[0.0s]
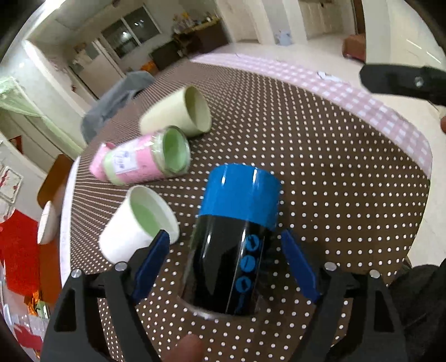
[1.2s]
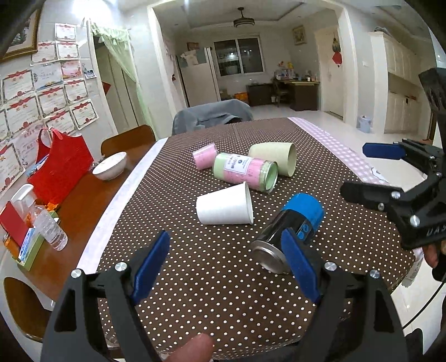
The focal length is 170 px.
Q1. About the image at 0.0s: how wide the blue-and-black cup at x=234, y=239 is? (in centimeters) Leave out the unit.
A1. 5.2

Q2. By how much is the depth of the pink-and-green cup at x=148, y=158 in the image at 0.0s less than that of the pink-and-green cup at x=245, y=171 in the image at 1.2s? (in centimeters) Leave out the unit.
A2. 14.6

